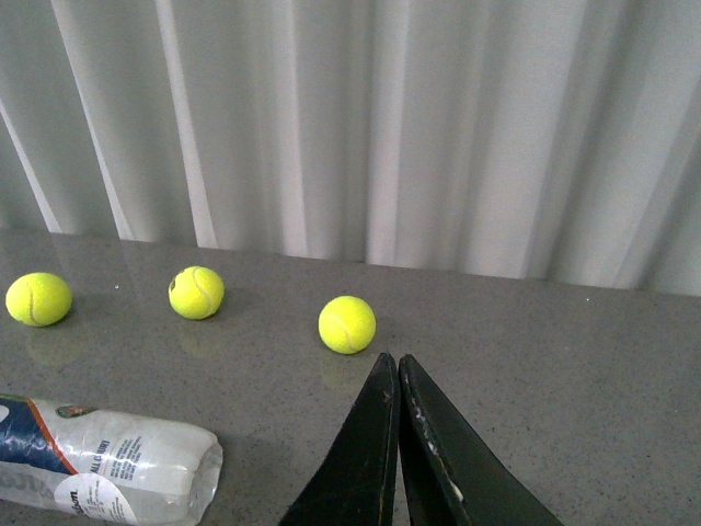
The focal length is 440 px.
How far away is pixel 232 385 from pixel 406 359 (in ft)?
1.37

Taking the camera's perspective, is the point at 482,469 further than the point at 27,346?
No

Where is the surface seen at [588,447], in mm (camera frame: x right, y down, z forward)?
(228, 172, 414)

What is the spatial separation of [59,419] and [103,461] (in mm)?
58

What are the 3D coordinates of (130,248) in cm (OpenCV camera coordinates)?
(-37.0, -3.4, 72.9)

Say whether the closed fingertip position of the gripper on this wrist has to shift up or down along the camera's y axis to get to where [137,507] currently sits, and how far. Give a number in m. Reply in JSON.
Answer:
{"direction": "down", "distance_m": 0.145}

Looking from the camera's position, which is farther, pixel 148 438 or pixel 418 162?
pixel 418 162

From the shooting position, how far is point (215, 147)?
0.65m

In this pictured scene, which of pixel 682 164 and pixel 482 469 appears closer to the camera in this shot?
pixel 482 469

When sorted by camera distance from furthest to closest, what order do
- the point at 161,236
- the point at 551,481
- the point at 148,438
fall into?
the point at 161,236 > the point at 551,481 > the point at 148,438

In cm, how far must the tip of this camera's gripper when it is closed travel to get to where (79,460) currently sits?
31.8

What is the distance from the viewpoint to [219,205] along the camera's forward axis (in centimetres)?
69.6

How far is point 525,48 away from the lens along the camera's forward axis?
0.52 m

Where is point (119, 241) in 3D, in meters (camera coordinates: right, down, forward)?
(-0.400, -0.046, 0.751)

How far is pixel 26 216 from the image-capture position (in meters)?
0.78

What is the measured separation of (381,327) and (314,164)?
0.828 feet

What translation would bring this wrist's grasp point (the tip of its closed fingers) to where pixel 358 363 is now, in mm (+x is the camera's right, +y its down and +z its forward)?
(1, 88, 407)

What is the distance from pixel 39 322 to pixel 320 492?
2.005 ft

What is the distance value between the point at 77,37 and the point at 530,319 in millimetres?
710

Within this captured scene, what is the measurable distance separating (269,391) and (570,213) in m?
0.51

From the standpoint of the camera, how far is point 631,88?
54.0 cm

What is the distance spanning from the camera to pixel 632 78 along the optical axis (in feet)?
1.76

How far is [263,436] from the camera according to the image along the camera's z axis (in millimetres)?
419

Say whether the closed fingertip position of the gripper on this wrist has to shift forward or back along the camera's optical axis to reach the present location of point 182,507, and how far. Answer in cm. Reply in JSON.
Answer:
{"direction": "forward", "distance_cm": 20.8}

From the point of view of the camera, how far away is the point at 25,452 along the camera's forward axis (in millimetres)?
320

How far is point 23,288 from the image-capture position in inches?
20.54

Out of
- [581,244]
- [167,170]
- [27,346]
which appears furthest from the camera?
[167,170]
